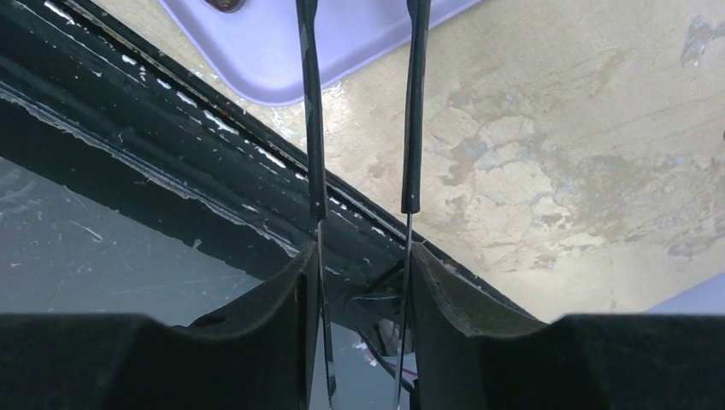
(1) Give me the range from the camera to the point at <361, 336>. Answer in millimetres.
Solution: 421
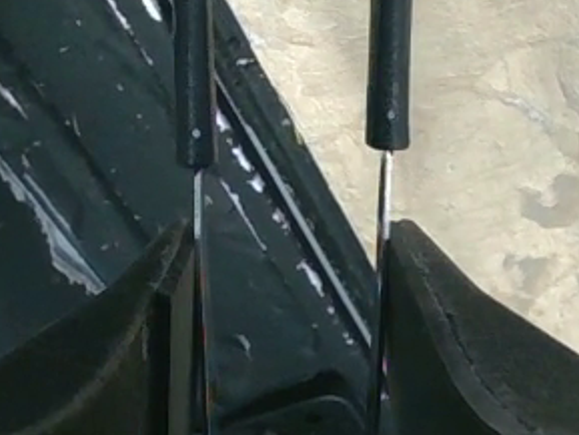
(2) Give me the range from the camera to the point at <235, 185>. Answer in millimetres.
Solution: 258
